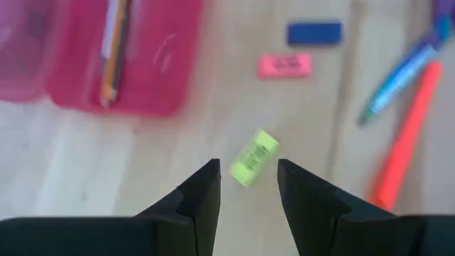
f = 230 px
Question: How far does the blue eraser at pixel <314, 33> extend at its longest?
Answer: 50 millimetres.

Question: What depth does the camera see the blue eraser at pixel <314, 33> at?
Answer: 213 millimetres.

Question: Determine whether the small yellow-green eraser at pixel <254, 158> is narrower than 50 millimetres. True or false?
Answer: True.

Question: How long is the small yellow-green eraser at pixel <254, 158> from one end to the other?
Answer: 50 millimetres.

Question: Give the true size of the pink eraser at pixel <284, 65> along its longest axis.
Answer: 48 millimetres.

